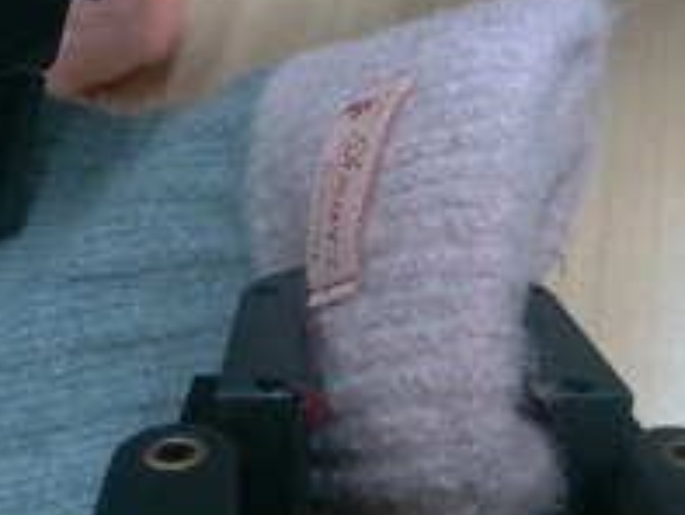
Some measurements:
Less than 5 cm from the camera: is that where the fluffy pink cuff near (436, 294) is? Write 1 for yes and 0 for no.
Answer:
0
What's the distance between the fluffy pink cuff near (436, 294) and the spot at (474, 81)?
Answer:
3.0 cm.
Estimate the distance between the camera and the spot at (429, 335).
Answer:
8.8 cm.
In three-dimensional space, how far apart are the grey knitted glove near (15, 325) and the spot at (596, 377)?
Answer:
10.2 cm.
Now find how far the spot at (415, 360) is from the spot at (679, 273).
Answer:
11.4 cm.
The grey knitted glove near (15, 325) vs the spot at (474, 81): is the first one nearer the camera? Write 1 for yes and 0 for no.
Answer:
0
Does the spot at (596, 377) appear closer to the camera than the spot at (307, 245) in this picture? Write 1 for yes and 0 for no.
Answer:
1
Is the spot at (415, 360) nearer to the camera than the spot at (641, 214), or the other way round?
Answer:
The spot at (415, 360).
